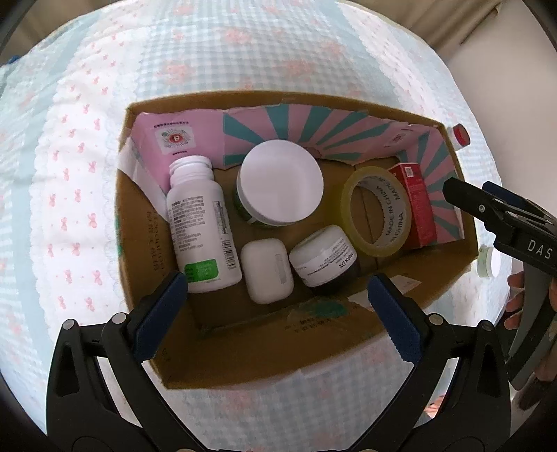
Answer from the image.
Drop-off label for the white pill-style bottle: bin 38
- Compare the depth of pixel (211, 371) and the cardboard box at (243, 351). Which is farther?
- the cardboard box at (243, 351)
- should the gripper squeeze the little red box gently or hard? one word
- Gently
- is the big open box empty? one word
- No
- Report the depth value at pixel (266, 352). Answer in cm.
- 12.8 cm
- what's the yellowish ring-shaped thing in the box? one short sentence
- It's a roll of tape.
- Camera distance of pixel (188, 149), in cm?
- 16.6 cm
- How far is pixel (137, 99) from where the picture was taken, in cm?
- 21.7 cm
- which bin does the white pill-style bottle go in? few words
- Bin 38
